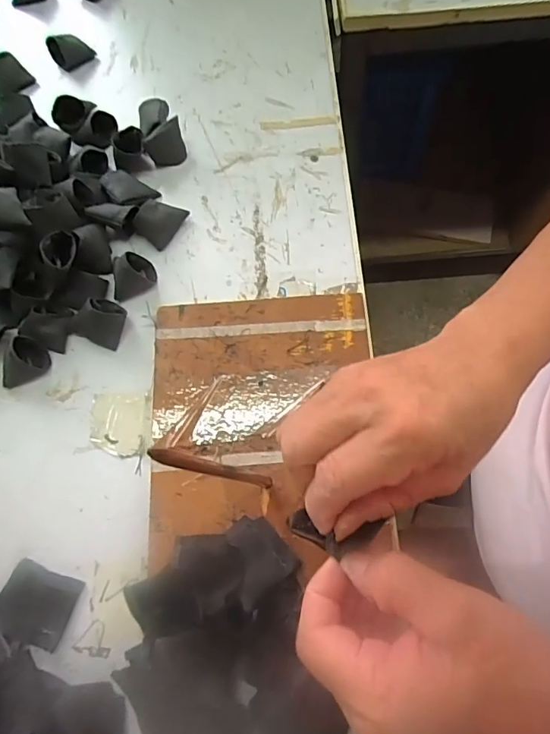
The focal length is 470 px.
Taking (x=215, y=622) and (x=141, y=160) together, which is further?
(x=141, y=160)

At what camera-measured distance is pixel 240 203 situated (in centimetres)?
45.2

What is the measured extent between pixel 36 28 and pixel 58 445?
1.641 ft

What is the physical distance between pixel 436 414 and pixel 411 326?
1.080 m

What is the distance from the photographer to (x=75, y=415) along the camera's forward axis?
1.326 feet

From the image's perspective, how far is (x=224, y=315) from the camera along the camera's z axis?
406mm

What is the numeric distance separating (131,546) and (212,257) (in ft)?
0.823

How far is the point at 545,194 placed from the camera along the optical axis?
34.58 inches

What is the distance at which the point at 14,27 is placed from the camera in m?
0.574

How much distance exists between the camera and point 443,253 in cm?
108.1

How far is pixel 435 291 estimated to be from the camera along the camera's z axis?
1229 mm

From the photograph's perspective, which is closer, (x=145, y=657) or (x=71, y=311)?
(x=145, y=657)

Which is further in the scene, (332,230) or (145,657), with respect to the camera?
(332,230)

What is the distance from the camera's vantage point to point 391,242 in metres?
1.050

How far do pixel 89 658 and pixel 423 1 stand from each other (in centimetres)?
69.9

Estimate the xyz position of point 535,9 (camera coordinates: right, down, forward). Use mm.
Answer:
(292, -401, 499)

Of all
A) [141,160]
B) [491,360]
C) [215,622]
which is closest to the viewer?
[491,360]

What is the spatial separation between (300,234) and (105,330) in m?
0.193

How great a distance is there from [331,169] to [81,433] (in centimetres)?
33.0

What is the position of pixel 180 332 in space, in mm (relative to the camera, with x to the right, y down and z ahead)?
(-79, -29, 405)

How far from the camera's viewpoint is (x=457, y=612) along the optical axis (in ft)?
0.551

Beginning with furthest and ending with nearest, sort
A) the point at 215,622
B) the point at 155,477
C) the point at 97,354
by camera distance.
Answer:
the point at 97,354 > the point at 155,477 > the point at 215,622

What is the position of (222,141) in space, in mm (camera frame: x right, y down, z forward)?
(-52, -229, 479)
